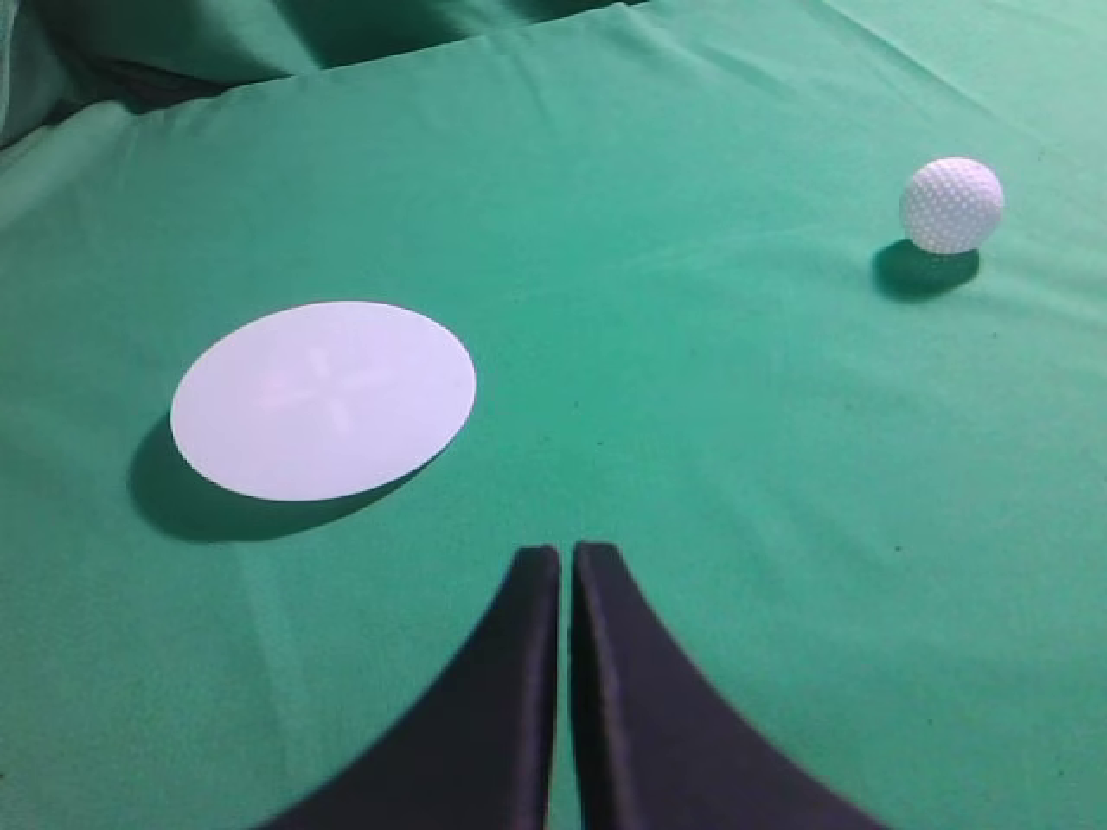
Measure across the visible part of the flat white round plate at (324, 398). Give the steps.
True span ≈ 11.8 cm
Opposite edges: (173, 434), (474, 367)
Span in the image = √((474 − 173)² + (434 − 367)²) = 308 px
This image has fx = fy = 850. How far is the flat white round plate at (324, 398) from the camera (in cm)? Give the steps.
Depth = focal length × true span ÷ span in the image = 850 × 11.8 ÷ 308 = 32.6 cm
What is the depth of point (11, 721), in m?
0.26
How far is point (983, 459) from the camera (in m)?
0.28
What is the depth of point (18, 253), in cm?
49.0
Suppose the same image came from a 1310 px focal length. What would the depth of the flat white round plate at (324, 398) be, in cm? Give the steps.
Depth = focal length × true span ÷ span in the image = 1310 × 11.8 ÷ 308 = 50.2 cm
